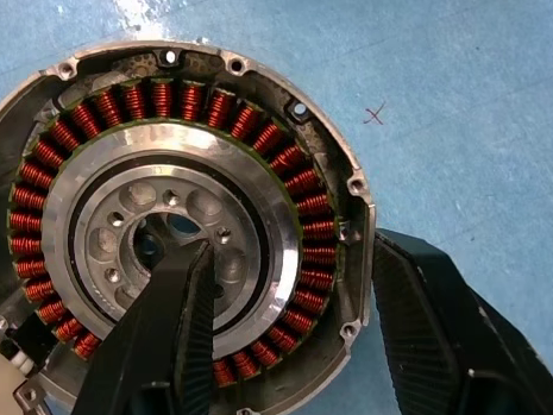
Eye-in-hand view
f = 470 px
Query: Give me the depth of the motor housing at <123, 197>.
Result: The depth is 10 centimeters.
Query: Let me know the depth of point <177, 200>.
Result: 10 centimeters.
Query: How far is the motor housing at <123, 197> to point <343, 184>?
Result: 5 centimeters or so.
Query: Does point <36, 90> lie beyond 20 centimeters of the camera? Reply YES or NO.
Result: NO
Query: I'm trying to tell which is farther from the camera, point <117, 397> or point <2, 335>.
Result: Point <2, 335> is the more distant one.
Query: I need to know if point <41, 263> is closer than 19 centimeters to the camera. Reply YES or NO.
Result: YES
Query: Estimate how far point <36, 90> lies from point <2, 335> in the physical scene.
Result: Estimated: 6 centimeters.
